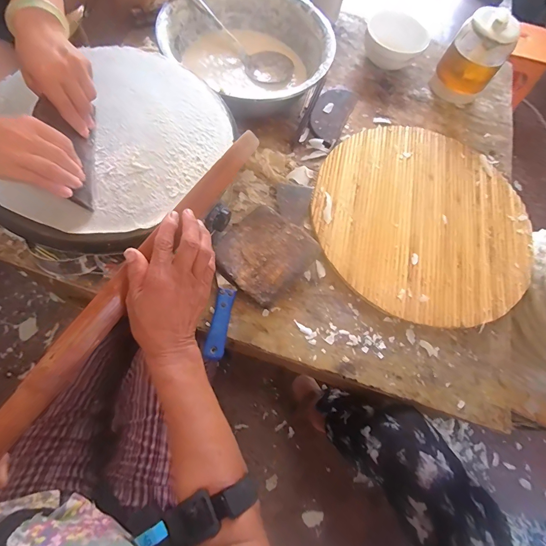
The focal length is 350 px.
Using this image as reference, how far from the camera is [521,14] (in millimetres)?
1734

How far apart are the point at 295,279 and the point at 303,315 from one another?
0.202 feet

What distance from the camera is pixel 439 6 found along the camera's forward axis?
2137 mm

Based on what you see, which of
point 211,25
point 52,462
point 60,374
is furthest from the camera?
point 211,25

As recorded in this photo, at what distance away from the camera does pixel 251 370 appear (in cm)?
98.4

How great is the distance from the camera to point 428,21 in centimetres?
209.9

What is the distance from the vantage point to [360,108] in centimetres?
81.0

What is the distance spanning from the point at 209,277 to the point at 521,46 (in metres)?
1.736

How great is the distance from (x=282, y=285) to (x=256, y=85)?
1.591 ft

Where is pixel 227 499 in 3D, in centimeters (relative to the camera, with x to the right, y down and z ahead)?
(-4.1, 20.1, 31.5)

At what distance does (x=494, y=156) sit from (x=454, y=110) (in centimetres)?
15.7

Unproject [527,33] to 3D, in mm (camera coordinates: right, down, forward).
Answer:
(1037, -981, 1422)

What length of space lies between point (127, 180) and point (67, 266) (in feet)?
0.471

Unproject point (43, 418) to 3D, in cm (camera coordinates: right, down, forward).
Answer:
(-31.4, 19.8, 47.2)

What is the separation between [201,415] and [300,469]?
728 mm

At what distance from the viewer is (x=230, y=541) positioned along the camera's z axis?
1.006ft

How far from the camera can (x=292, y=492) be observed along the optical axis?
930mm

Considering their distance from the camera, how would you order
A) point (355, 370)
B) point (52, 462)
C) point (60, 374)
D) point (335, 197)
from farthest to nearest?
point (335, 197), point (355, 370), point (52, 462), point (60, 374)

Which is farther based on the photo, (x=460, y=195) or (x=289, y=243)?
(x=460, y=195)

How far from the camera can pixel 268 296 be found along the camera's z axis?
578 millimetres

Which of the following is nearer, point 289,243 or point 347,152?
point 289,243

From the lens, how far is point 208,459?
334mm

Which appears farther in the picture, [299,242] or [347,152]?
[347,152]
